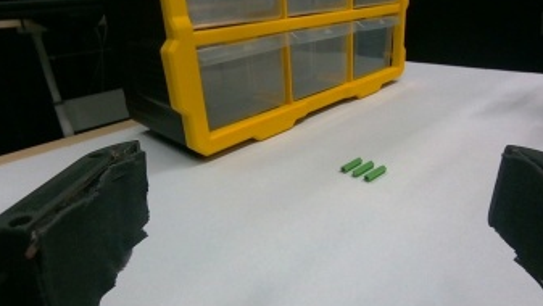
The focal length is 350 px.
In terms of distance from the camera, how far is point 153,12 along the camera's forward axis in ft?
0.967

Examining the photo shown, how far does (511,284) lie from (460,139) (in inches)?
7.69

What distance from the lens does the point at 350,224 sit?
236 millimetres

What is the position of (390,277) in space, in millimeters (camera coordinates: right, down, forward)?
(65, 68, 190)

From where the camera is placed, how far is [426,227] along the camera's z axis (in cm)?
22.6

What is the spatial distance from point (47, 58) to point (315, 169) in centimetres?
151.4

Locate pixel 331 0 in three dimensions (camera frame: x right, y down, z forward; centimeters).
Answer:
(7.2, -18.5, 41.6)

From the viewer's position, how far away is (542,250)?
72 millimetres

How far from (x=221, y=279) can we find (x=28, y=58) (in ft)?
5.109

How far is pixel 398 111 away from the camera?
433 millimetres

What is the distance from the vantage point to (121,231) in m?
0.079

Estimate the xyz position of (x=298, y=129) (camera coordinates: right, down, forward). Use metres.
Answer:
(0.032, -0.027, 0.400)

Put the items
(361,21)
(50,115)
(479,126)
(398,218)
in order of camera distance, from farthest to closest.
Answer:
(50,115), (361,21), (479,126), (398,218)

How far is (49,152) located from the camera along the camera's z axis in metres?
0.396

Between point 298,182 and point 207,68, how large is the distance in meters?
0.136

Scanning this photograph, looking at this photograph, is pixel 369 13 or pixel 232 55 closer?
pixel 232 55

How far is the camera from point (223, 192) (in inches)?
11.28

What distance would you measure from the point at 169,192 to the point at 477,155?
10.76 inches

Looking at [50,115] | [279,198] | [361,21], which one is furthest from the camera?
[50,115]

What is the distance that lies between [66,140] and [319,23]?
334mm

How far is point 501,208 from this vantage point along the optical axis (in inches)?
3.22

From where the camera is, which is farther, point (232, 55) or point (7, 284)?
point (232, 55)

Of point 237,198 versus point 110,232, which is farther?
point 237,198
